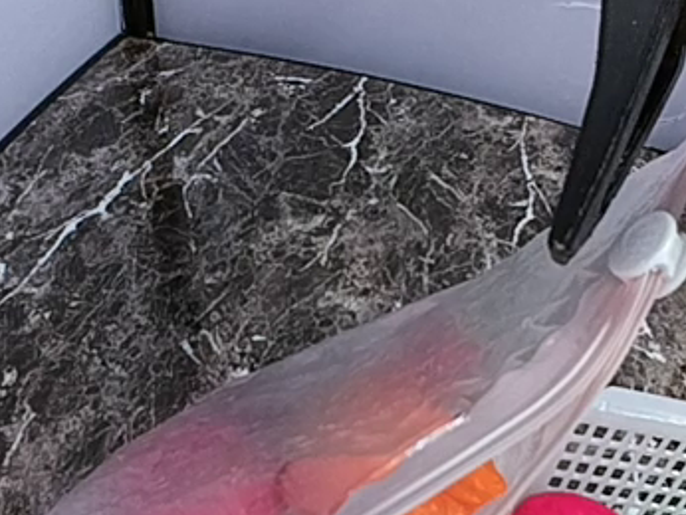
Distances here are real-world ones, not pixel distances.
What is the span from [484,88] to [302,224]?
1.073 ft

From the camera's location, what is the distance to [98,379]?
0.430 m

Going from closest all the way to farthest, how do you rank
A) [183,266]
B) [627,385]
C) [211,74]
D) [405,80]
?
[627,385], [183,266], [211,74], [405,80]

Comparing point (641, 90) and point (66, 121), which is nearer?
point (641, 90)

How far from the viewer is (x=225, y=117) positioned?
2.110 ft

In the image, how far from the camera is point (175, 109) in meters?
0.650

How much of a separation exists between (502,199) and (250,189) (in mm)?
215

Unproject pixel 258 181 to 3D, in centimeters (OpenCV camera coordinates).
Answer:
(-7.2, -6.5, 57.8)

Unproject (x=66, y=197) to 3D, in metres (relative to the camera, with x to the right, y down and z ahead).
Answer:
(-0.238, -0.055, 0.554)

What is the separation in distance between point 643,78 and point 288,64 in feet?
2.111

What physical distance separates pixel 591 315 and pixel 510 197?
0.481m

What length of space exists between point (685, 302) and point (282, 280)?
0.322 meters

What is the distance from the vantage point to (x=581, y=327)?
11.5cm

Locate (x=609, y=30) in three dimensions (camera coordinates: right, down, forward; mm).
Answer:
(48, -42, 114)

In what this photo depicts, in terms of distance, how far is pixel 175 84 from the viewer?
2.251 feet

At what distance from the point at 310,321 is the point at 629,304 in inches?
14.49

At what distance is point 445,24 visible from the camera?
0.712 metres

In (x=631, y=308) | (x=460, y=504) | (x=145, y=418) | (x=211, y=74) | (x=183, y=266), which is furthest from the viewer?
(x=211, y=74)

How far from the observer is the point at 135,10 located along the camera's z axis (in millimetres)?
789

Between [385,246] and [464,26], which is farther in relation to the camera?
[464,26]

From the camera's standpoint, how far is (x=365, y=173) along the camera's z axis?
592 millimetres

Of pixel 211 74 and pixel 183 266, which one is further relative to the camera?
pixel 211 74

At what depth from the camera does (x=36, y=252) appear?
507 millimetres
